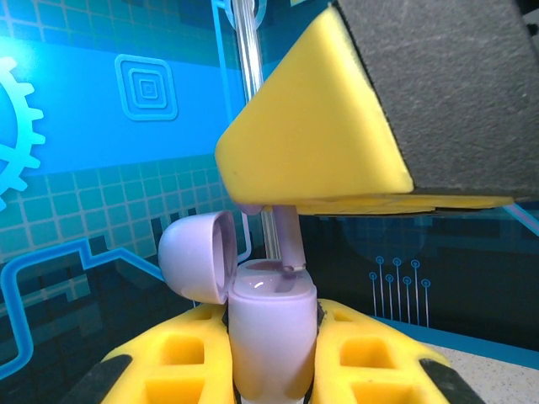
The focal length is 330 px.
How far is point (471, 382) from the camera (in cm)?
50.1
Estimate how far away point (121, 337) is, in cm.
56.1
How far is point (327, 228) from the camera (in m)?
0.775
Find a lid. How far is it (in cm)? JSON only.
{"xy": [197, 254], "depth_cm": 6.9}
